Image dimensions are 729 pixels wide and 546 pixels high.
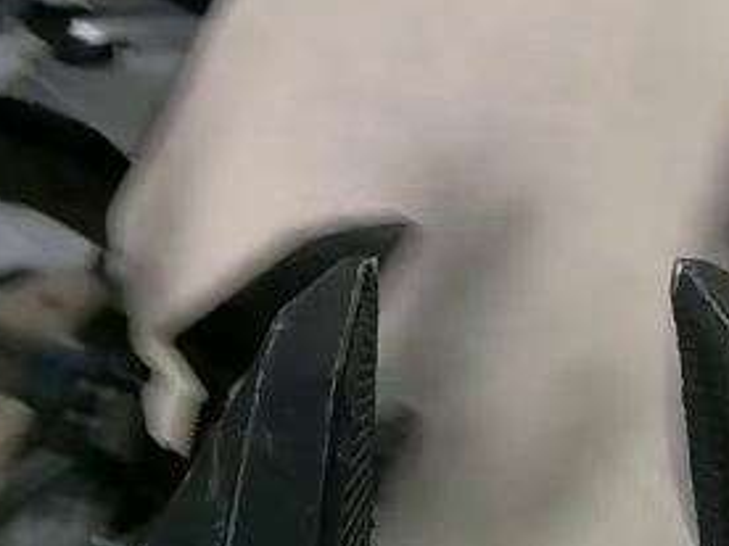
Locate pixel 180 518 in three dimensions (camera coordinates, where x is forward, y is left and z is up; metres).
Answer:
(0.072, 0.012, -0.016)

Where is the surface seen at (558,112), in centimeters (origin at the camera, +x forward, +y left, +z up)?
(24.2, -4.6, 3.8)

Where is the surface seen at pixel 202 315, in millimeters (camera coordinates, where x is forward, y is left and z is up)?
(240, 36, -9)

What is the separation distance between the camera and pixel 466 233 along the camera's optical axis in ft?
0.86

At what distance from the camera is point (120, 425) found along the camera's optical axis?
228 mm

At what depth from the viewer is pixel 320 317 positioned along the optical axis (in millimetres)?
88

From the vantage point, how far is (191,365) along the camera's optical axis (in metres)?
0.24

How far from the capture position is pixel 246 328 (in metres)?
0.24

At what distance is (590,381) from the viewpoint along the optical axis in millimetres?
206

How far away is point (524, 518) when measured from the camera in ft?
0.70

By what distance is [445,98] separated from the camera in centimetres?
29.5

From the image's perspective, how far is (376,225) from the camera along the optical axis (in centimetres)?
23.0
